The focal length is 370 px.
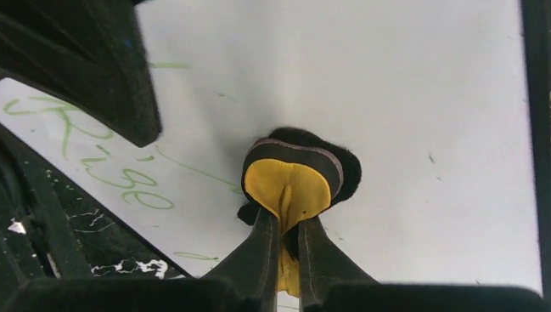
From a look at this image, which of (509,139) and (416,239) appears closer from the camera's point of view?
(509,139)

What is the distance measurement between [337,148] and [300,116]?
1.9 centimetres

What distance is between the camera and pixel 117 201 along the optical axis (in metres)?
0.20

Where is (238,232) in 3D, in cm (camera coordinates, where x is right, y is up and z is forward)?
(-1.9, -4.0, 19.1)

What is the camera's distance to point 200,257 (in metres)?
0.22

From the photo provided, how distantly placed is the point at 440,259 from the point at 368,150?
3.10 inches

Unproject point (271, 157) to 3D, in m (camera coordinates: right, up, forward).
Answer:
(-0.001, -0.001, 0.121)

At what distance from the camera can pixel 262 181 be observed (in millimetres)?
122

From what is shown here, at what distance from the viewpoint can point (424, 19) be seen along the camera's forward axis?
0.09 meters

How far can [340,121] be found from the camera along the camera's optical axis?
0.12 m

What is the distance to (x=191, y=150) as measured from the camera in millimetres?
152

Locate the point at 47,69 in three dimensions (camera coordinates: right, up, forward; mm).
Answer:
(-75, 28, 125)

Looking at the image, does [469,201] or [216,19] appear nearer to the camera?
[216,19]

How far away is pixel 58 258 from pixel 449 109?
0.30m

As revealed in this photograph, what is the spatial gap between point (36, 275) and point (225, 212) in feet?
0.69

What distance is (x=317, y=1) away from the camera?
0.10 meters

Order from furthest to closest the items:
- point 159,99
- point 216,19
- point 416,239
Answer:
point 416,239, point 159,99, point 216,19

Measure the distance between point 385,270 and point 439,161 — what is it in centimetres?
8.3

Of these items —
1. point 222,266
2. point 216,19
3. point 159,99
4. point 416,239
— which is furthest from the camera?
point 416,239

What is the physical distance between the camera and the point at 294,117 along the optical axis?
12.7cm

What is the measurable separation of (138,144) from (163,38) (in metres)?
0.05

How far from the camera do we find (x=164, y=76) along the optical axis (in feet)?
0.42

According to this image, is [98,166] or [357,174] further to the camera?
[98,166]
